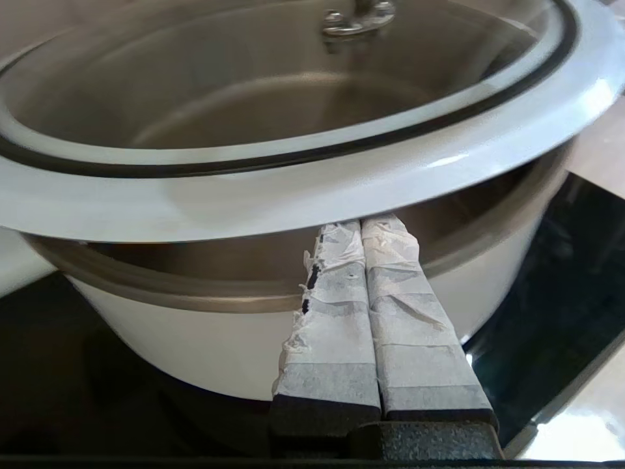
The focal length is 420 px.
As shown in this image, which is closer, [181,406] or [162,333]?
[162,333]

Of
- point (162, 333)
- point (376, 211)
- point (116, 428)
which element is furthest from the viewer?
point (116, 428)

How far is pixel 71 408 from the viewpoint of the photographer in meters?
0.250

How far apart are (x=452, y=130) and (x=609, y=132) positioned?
0.335 meters

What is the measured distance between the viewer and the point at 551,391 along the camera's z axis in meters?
0.229

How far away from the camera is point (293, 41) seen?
1.120ft

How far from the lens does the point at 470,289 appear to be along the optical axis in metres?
0.190

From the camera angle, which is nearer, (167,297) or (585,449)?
(167,297)

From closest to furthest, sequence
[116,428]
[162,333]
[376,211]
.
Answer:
[376,211] < [162,333] < [116,428]

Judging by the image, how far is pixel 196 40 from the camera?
319mm

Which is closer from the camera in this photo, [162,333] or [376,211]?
[376,211]

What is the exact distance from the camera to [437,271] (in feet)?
0.501

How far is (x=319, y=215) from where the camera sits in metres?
0.127

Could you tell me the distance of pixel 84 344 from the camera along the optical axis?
279 mm

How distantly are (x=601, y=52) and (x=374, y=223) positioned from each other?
0.433 feet

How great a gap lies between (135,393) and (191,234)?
6.65 inches

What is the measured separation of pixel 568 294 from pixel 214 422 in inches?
9.19

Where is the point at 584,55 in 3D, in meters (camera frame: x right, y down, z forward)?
(0.112, -0.074, 0.170)

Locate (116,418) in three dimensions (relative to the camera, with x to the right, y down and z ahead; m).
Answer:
(-0.112, 0.105, 0.242)

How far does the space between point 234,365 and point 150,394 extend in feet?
0.292

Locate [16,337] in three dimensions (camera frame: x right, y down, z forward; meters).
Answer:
(-0.201, 0.070, 0.290)

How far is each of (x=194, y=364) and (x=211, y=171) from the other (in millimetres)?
102

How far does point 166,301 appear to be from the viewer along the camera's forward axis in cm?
15.3
